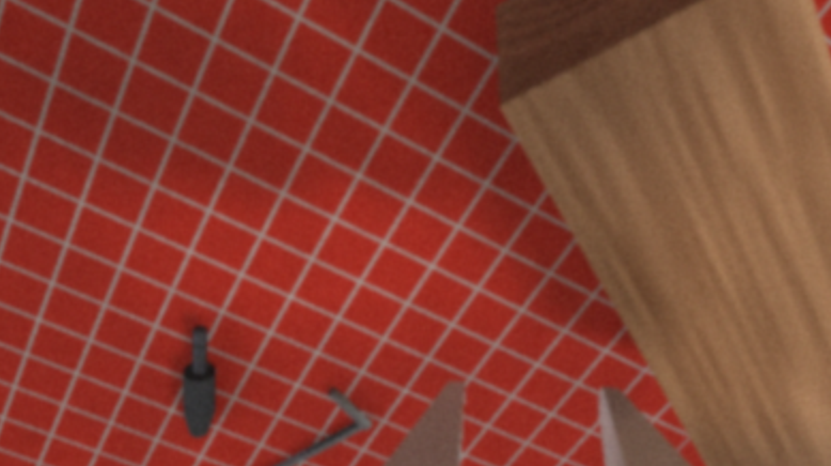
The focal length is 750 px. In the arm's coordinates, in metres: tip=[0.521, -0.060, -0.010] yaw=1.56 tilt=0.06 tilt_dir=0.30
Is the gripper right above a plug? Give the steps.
Plug: at (199, 387)
Where the gripper would land: (521, 250)
Offset right in the picture ≈ -0.080 m
Offset up in the picture ≈ -0.039 m
Picture right, in the arm's axes = (cos(yaw), sin(yaw)) = (cos(1.56), sin(1.56)) = (0.011, 1.000)
Picture up, in the arm's axes = (-sin(yaw), cos(yaw)) = (-1.000, 0.011)
Move = offset right × picture right + offset up × picture up = -0.080 × (0.011, 1.000) + (-0.039) × (-1.000, 0.011) = (0.038, -0.080) m
Target = tip + move = (0.521, -0.060) + (0.038, -0.080) = (0.559, -0.140) m
Distance to move = √(0.038² + (-0.080)²) = 0.089 m
Lined up (within 0.02 m)? 0.089 ≥ 0.02, so no
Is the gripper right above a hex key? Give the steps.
Hex key: at (323, 443)
Where the gripper would land: (521, 250)
Offset right in the picture ≈ -0.051 m
Offset up in the picture ≈ -0.064 m
Picture right, in the arm's axes = (cos(yaw), sin(yaw)) = (cos(1.56), sin(1.56)) = (0.011, 1.000)
Picture up, in the arm's axes = (-sin(yaw), cos(yaw)) = (-1.000, 0.011)
Move = offset right × picture right + offset up × picture up = -0.051 × (0.011, 1.000) + (-0.064) × (-1.000, 0.011) = (0.063, -0.052) m
Target = tip + move = (0.521, -0.060) + (0.063, -0.052) = (0.584, -0.112) m
Distance to move = √(0.063² + (-0.052)²) = 0.082 m
Lined up (within 0.02 m)? 0.082 ≥ 0.02, so no
